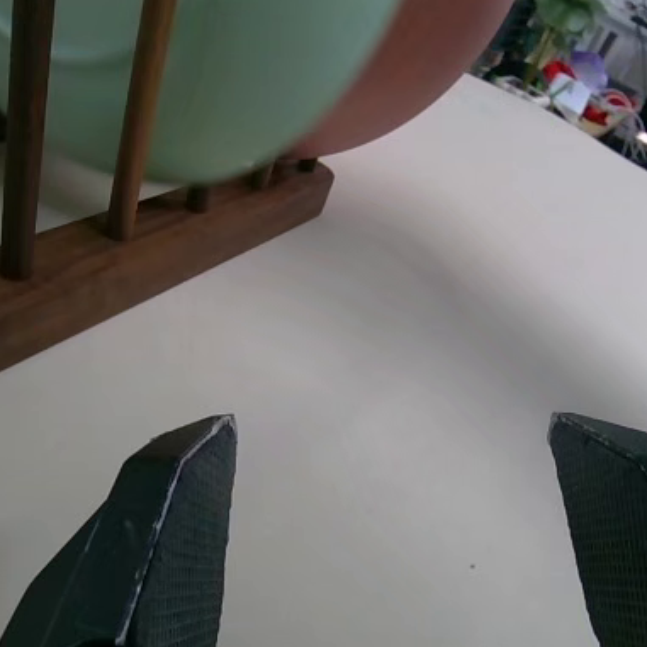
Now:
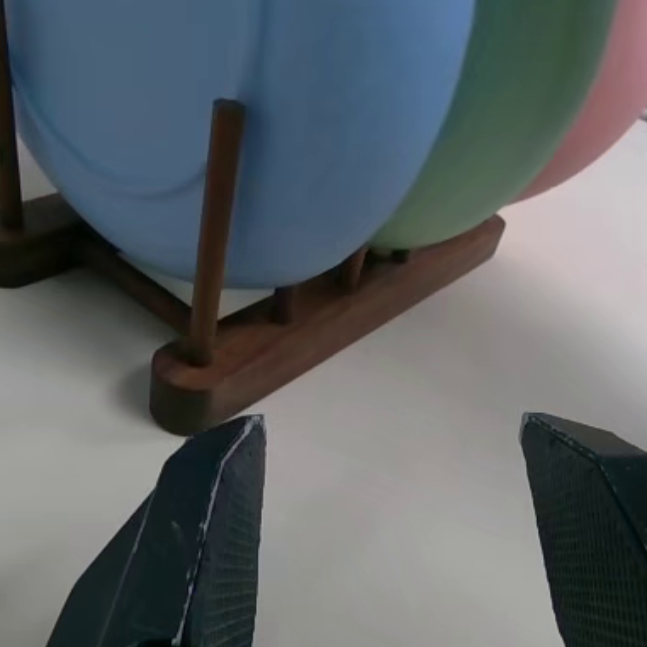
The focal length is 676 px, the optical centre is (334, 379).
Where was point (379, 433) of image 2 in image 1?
[146, 422]
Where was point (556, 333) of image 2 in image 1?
[384, 302]
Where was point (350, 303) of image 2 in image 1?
[123, 256]
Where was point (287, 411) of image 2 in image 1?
[22, 394]
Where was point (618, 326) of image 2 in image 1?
[454, 297]
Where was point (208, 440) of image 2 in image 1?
on the gripper
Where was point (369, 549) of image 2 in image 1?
hidden
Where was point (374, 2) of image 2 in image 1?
out of view
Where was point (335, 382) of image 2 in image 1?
[98, 357]
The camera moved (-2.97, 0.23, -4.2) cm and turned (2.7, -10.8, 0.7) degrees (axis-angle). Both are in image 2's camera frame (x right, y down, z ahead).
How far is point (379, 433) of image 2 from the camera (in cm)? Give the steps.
In image 1: (146, 422)
Lens distortion: small
Corrected for the turn = (146, 422) rotated by (-2.7, 10.8, -0.7) degrees = (278, 454)
Parallax in x = 278 − 379 = -101 px
Pixels from centre = 278 − 334 = -56 px
Depth = (focal length × move right − pixels from centre × move ahead) / parallax = (676 × (-2.97) − (-56) × (-4.2)) / (-101) = (-2007.72 − 235.2) / (-101) = -2242.92 / (-101) = 22.2 cm
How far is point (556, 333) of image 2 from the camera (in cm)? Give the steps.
In image 1: (384, 302)
Lens distortion: small
Corrected for the turn = (384, 302) rotated by (-2.7, 10.8, -0.7) degrees = (514, 331)
Parallax in x = 514 − 556 = -42 px
Pixels from centre = 514 − 334 = 180 px
Depth = (focal length × move right − pixels from centre × move ahead) / parallax = (676 × (-2.97) − 180 × (-4.2)) / (-42) = (-2007.72 − (-756)) / (-42) = -1251.72 / (-42) = 29.8 cm
